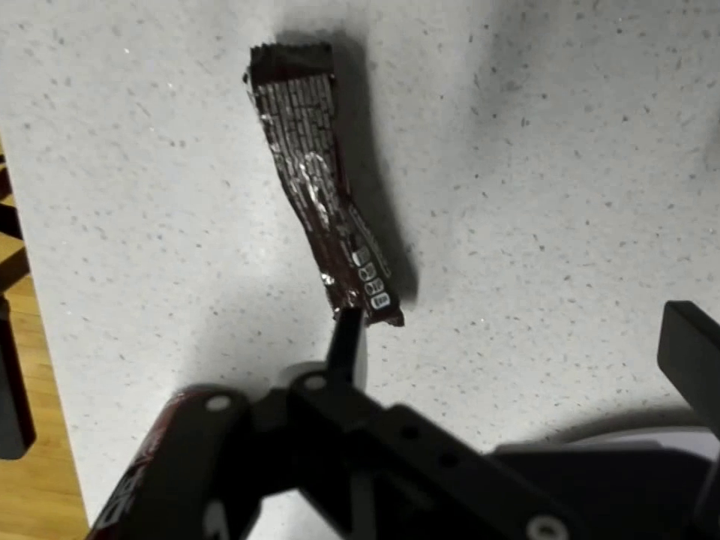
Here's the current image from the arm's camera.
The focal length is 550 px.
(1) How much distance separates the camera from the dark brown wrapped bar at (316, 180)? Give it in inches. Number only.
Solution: 8.0
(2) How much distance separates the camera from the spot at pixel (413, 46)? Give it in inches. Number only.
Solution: 7.9
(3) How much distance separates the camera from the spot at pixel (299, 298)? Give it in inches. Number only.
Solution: 10.7
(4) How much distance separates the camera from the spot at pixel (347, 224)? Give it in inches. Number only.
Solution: 8.3
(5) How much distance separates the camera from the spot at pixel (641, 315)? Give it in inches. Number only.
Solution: 9.7
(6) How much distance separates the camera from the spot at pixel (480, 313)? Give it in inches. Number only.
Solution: 10.2
